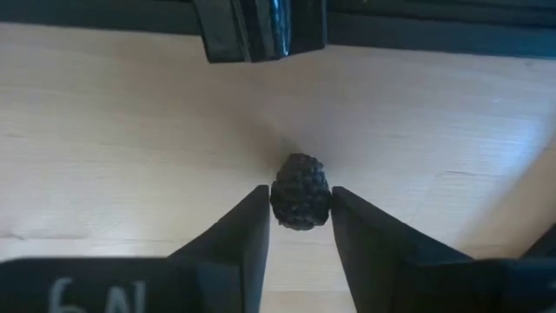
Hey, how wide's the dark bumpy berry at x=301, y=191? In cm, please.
It measures about 2.2 centimetres.
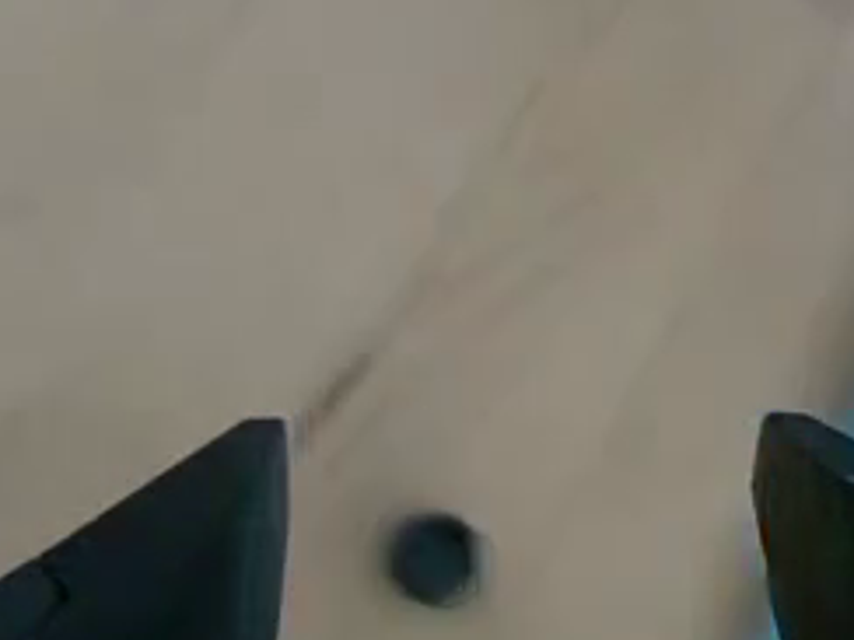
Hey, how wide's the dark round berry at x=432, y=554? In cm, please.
It measures about 1.7 centimetres.
